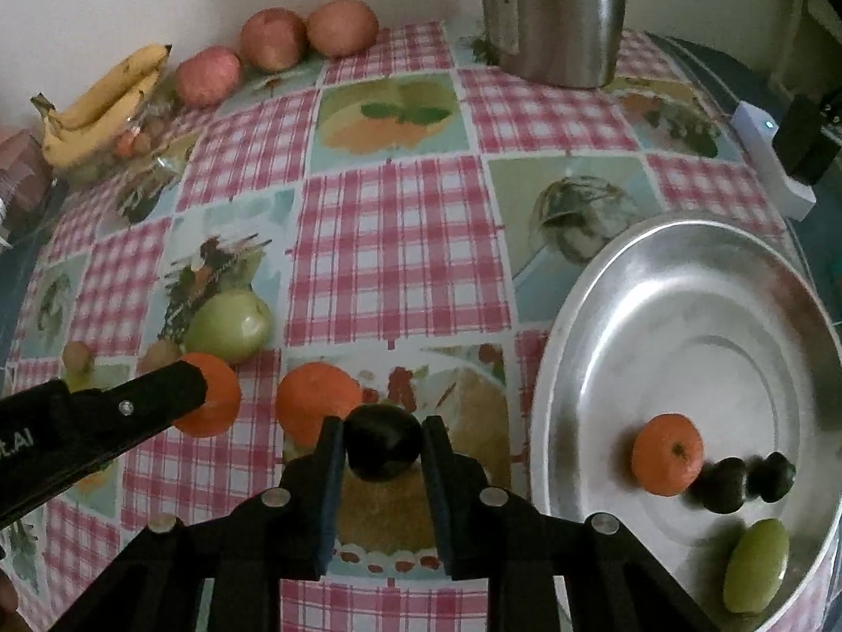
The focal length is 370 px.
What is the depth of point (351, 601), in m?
0.143
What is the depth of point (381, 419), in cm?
11.3
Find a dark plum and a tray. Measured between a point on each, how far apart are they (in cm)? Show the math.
Dark plum: at (383, 441), depth ≈ 10.9 cm
Tray: at (581, 302), depth ≈ 13.9 cm
Difference in the image plane ≈ 9.4 cm
Depth difference = 13.9 - 10.9 = 3.0 cm
Straight-line distance = √(difference in the image plane² + depth difference²) = √(9.4² + 3.0²) = 9.9 cm
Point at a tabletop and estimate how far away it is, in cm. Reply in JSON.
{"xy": [398, 230], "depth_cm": 20.7}
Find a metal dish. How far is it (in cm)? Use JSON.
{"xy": [612, 277], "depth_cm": 14.5}
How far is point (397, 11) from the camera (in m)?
0.295
